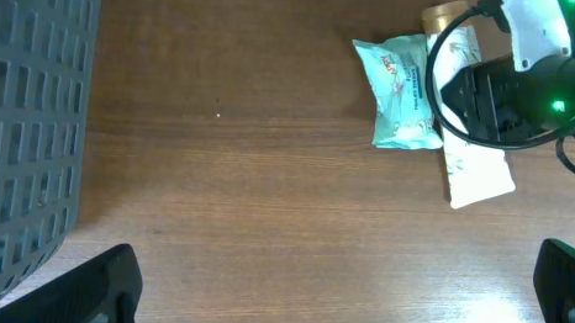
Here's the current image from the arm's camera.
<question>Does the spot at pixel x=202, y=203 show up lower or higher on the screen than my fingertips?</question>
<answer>higher</answer>
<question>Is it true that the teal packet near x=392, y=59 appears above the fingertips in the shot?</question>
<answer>yes</answer>
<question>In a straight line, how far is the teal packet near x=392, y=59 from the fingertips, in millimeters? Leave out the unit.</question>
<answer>323</answer>
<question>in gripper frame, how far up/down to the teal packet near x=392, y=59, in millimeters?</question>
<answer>47 down</answer>
